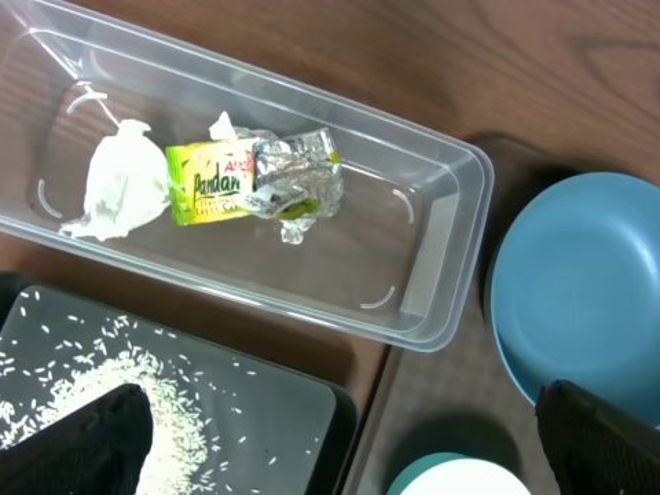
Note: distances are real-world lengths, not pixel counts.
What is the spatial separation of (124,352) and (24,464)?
0.295 m

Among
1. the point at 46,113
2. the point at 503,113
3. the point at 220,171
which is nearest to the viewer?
the point at 220,171

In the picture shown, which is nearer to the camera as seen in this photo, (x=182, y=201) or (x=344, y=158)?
(x=182, y=201)

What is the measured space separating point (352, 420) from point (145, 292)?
183 millimetres

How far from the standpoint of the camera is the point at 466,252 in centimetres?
27.5

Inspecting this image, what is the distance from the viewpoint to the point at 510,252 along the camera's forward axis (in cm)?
36.4

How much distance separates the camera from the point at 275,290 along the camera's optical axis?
35.2 centimetres

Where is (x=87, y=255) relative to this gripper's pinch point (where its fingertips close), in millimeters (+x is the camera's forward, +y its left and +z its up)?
(149, 133, 30)

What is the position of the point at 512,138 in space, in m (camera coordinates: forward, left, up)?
(0.391, -0.162, 0.097)

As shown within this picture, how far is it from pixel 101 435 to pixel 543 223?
1.228ft

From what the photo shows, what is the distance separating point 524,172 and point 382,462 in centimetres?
27.2

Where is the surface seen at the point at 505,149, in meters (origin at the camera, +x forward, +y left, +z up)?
(0.386, -0.153, 0.086)

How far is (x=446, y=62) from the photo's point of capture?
0.389 m

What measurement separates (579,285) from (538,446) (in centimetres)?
14.1

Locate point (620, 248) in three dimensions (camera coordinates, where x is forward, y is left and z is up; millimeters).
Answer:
(388, -259, -1)

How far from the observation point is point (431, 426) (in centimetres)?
35.8

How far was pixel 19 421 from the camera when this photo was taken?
1.047ft

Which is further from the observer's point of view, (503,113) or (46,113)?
(503,113)

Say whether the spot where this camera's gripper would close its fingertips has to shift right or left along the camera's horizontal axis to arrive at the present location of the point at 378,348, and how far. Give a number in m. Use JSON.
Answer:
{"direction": "right", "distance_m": 0.038}

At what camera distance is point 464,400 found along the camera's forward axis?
1.191ft

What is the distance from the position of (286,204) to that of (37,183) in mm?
219

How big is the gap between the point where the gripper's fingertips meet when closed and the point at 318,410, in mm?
268

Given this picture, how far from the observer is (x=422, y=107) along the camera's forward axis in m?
0.382

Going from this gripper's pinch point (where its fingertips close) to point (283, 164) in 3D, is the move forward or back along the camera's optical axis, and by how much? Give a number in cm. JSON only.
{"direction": "forward", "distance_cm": 20.5}

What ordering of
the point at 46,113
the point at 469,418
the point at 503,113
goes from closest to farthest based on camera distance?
the point at 46,113 < the point at 469,418 < the point at 503,113

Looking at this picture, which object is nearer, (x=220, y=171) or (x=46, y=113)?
(x=220, y=171)

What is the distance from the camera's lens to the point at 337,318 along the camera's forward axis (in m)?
0.277
